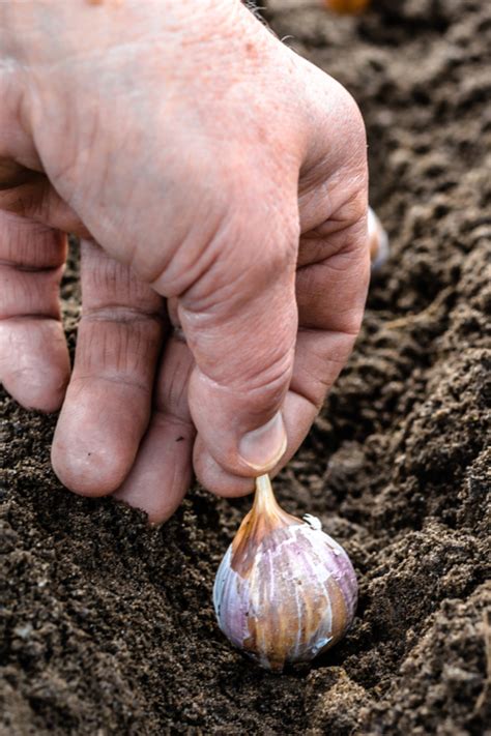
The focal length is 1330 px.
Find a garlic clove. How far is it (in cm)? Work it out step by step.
Pixel: (284, 585)
Edge pixels: (265, 475), (294, 661)
Size in the image = sqrt((294 - 265)^2 + (661 - 475)^2) = 188 px
Actual size ≈ 3.7 cm
Distance from the camera = focal length * actual size / size in the image = 1330 * 3.7 / 188 = 26.2 cm
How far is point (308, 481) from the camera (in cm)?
32.0
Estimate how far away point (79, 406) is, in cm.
27.0
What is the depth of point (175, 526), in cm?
28.5
